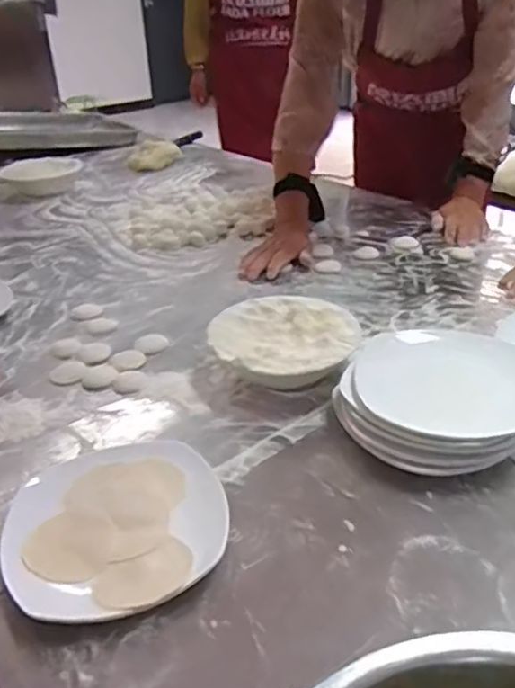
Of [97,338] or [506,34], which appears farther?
[506,34]

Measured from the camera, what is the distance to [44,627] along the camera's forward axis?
1.530 ft

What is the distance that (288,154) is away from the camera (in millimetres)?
1098

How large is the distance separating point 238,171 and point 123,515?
1.18m

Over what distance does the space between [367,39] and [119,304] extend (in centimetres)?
67.6

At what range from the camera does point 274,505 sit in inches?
22.26

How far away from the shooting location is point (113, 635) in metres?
0.46

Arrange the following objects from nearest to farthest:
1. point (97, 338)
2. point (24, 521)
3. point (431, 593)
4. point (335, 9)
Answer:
point (431, 593) < point (24, 521) < point (97, 338) < point (335, 9)

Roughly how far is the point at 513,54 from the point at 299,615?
1021 millimetres

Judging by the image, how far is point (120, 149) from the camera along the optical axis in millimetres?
1721

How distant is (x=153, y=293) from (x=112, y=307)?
2.45 inches

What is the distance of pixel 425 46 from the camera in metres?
1.11

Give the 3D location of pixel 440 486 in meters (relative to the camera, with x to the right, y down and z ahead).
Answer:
(0.169, 0.132, 0.573)

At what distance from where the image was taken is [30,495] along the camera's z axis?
579mm

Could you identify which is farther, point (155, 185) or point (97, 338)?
point (155, 185)

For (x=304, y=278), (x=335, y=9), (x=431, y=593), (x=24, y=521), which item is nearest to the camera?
(x=431, y=593)

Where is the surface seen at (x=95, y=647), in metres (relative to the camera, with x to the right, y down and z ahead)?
(-0.117, 0.219, 0.459)

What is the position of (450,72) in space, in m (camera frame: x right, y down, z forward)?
(0.370, -0.519, 1.178)

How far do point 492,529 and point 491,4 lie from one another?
90.4 centimetres

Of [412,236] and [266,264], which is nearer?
[266,264]

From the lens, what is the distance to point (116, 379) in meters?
0.75

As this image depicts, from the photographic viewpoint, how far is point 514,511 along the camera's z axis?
55.1 cm

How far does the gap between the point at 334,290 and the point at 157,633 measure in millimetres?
598
